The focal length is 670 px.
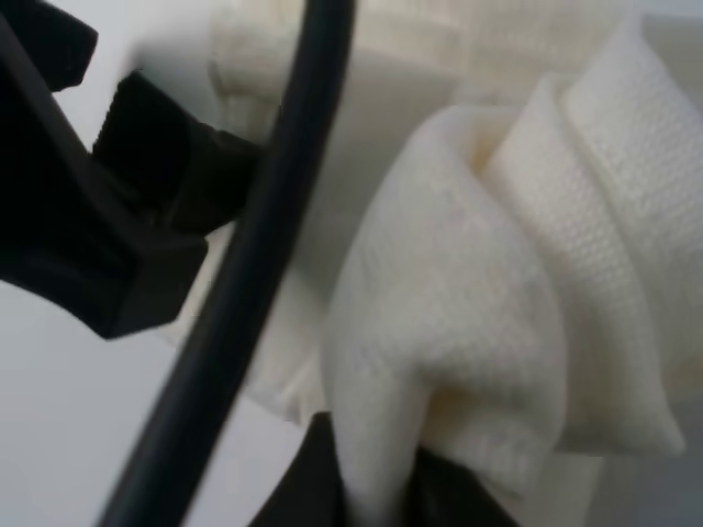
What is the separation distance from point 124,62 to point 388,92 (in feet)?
0.327

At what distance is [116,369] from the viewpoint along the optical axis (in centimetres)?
25.7

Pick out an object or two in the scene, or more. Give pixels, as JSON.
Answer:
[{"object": "cream towel", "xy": [494, 275]}, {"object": "cable", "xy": [253, 275]}]

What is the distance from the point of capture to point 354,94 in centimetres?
18.6

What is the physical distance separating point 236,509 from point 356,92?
0.488 feet

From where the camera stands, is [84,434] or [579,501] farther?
[84,434]

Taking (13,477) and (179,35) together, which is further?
(13,477)

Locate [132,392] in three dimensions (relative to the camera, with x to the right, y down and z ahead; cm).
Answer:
(-8.4, 4.8, 25.5)

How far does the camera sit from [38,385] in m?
0.284

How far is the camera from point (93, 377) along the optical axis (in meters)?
0.265

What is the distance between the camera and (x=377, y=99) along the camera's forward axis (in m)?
0.183

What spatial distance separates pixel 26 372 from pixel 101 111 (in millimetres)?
122

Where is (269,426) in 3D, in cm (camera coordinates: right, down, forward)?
(-2.8, 5.3, 22.0)

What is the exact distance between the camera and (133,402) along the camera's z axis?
256 millimetres

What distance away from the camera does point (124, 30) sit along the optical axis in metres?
0.224

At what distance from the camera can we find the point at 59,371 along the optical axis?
0.903ft

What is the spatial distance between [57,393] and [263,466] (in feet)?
0.347
